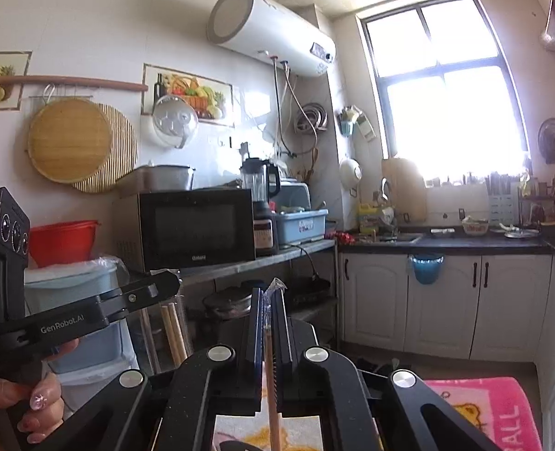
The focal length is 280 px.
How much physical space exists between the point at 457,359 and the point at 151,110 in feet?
6.74

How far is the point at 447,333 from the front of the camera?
4.075ft

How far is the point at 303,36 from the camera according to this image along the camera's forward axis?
58.41 inches

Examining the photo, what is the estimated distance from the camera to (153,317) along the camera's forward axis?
44.20 inches

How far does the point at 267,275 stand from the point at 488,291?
1292 millimetres

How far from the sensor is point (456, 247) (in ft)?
3.93

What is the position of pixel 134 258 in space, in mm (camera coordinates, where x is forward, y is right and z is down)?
(869, -486, 111)

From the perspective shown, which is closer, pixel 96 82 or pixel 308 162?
pixel 96 82

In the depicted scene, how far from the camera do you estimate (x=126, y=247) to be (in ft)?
3.02

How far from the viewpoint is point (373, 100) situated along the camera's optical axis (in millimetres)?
1965

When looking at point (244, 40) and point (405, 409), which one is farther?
point (244, 40)

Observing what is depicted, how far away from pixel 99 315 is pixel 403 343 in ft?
5.46

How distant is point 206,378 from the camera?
6.8 cm

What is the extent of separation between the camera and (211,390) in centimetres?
6.7

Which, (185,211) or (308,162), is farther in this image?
(308,162)

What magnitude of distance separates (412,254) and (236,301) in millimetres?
923

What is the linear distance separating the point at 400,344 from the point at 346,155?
4.384ft

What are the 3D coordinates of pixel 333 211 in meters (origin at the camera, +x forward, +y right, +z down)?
(1.943, 0.389, -0.098)

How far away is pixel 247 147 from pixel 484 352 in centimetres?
178.3

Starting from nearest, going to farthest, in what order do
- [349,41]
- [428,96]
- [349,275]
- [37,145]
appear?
[37,145] → [349,275] → [428,96] → [349,41]

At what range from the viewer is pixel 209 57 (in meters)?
1.43

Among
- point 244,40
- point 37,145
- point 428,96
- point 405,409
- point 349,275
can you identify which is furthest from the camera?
point 428,96

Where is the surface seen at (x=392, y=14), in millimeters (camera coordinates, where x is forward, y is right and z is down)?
(1822, 1034, -1857)
